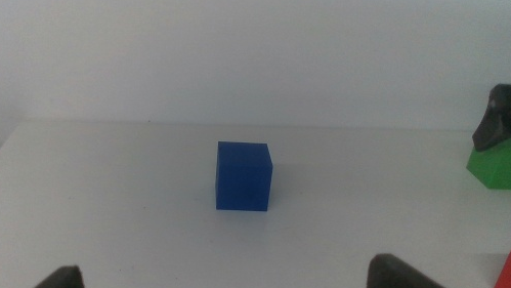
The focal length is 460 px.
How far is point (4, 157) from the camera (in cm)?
54.9
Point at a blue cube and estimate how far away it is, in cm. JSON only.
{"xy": [243, 176], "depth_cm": 44.0}
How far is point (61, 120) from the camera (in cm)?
64.4
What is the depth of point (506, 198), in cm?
50.3
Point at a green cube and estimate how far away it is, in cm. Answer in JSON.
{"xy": [505, 165], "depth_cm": 50.4}
